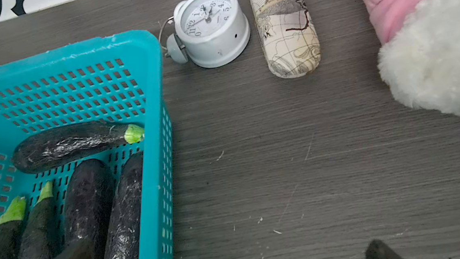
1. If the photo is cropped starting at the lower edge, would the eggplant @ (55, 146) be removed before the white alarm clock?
Yes.
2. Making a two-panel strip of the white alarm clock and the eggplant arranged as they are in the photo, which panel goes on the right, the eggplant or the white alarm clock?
The white alarm clock.
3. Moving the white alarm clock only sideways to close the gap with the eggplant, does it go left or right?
Left.
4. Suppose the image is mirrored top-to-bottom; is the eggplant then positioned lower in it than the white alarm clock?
No.
